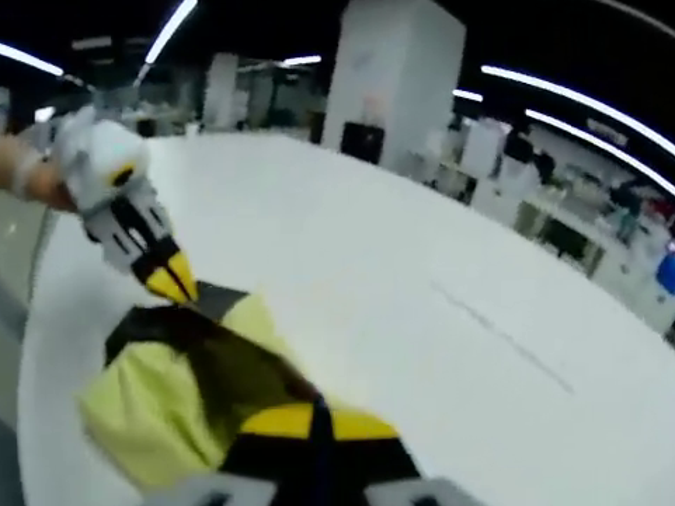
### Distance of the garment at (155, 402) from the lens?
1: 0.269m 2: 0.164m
2: 0.164m

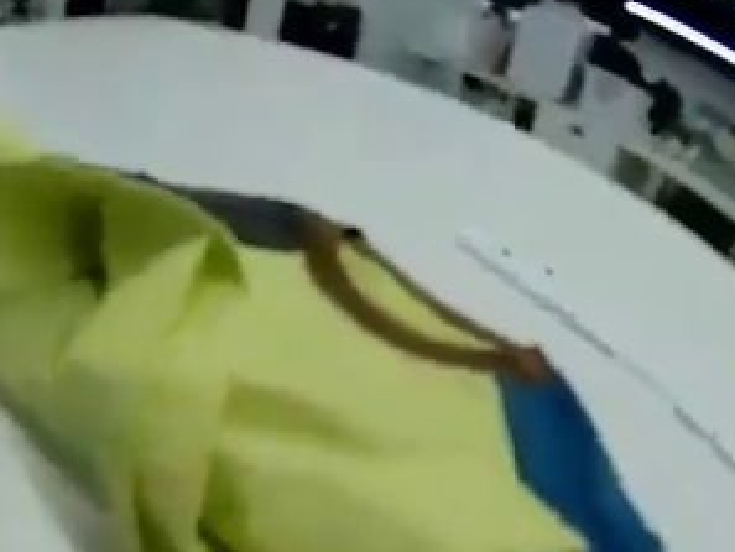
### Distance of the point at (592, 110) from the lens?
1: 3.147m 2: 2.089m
2: 2.089m

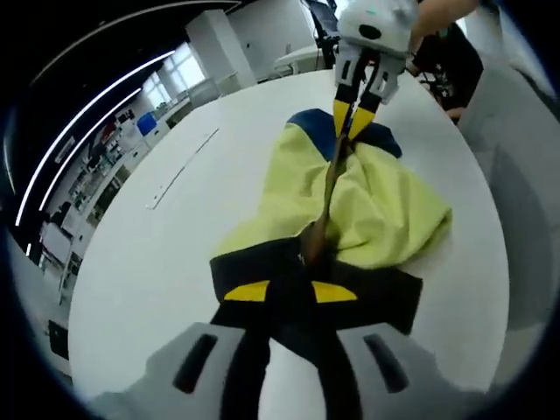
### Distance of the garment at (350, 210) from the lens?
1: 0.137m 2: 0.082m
1: 0.137m

